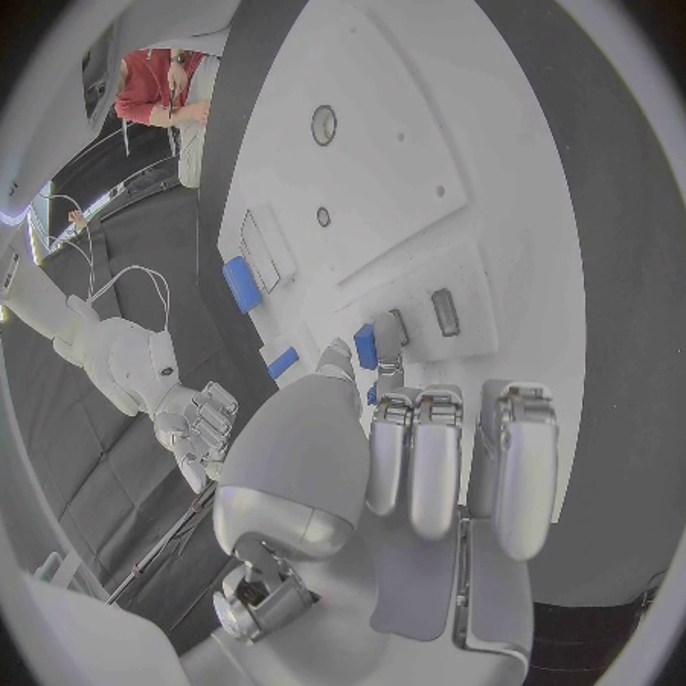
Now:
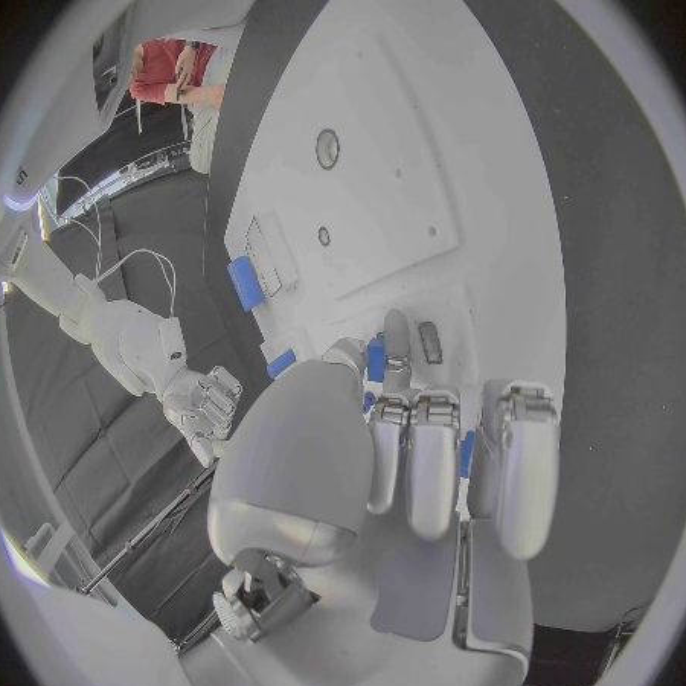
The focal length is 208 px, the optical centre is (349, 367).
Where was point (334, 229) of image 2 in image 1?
[334, 206]
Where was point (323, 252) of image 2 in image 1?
[324, 234]
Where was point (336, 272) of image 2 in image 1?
[338, 252]
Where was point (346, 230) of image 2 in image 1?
[348, 206]
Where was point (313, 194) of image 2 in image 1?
[310, 174]
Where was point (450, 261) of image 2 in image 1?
[460, 222]
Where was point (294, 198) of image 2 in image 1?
[290, 184]
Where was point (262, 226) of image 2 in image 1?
[257, 217]
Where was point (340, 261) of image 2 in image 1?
[342, 239]
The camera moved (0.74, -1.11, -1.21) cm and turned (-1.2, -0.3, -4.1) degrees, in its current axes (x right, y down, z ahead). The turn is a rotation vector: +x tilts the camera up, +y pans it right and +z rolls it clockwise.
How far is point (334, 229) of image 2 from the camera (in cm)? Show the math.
In image 1: (334, 206)
Lens distortion: too large to triangulate
Depth by eye ≈ 13.3 cm
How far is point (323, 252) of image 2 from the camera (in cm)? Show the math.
In image 1: (324, 234)
Lens distortion: too large to triangulate
Depth by eye ≈ 14.9 cm
